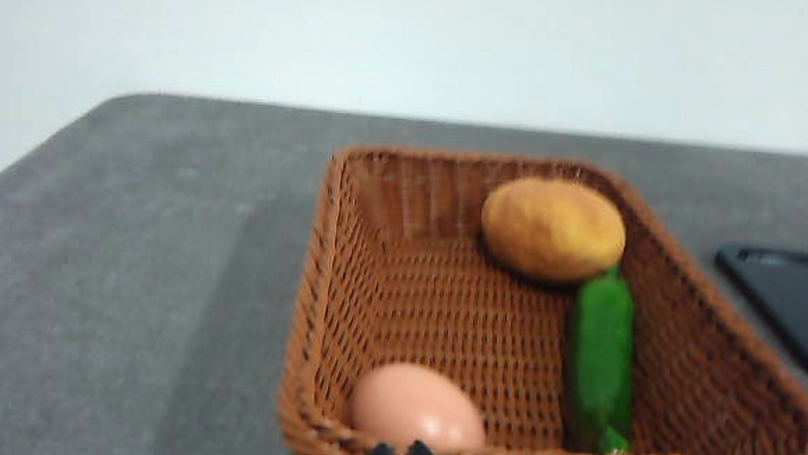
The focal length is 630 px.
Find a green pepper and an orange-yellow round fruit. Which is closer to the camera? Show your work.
Green pepper: at (600, 352), depth ≈ 29.7 cm
Orange-yellow round fruit: at (554, 228), depth ≈ 35.1 cm
Comparison: 29.7 < 35.1
Answer: green pepper
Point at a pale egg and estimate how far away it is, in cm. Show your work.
Location: (417, 408)
Opposite edges: (349, 405), (480, 413)
Size in pixels = √((480 − 349)² + (413 − 405)²) = 131 px
Actual size ≈ 5.1 cm
Depth = focal length × actual size ÷ size in pixels = 630 × 5.1 ÷ 131 = 24.5 cm
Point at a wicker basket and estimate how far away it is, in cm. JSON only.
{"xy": [323, 324], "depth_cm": 25.7}
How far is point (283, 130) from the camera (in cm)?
64.0
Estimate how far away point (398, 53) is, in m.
0.675
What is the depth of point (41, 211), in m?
0.446
